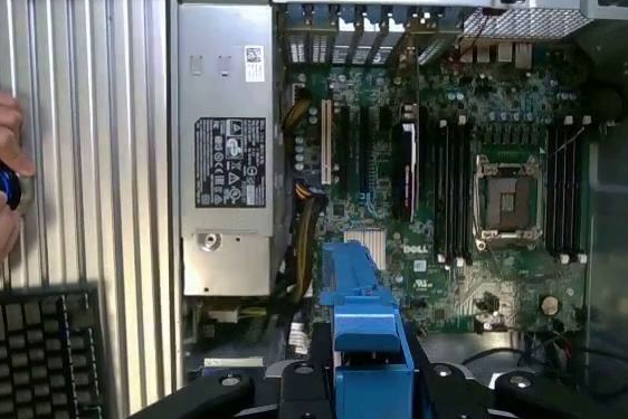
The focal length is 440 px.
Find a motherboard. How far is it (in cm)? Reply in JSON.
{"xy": [447, 167], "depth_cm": 46.2}
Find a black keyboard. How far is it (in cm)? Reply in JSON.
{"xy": [35, 343], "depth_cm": 45.1}
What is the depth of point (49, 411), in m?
0.452
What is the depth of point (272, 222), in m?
0.318
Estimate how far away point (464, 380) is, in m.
0.101
